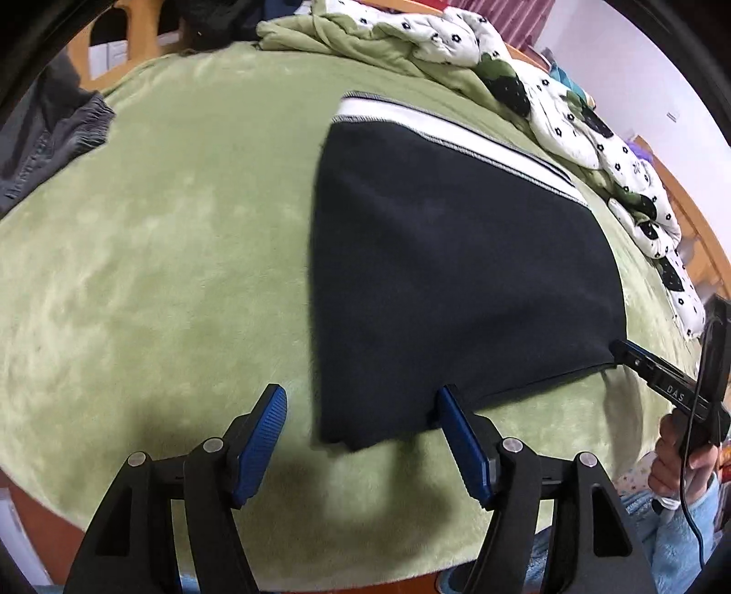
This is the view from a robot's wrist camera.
I need to know: is the spot at pixel [489, 334] over 200 mm from the camera? (yes/no)
Answer:
No
I need to know: is the spot at pixel [361, 199] over 73 mm from the camera? (yes/no)
Answer:
Yes
I need to know: is the spot at pixel [247, 155] over 100 mm from the camera? (yes/no)
Answer:
Yes
I need to know: is the spot at pixel [569, 415] over 100 mm from the camera? (yes/no)
Answer:
Yes
I need to know: is the spot at pixel [285, 247] over 400 mm from the camera? (yes/no)
Answer:
No
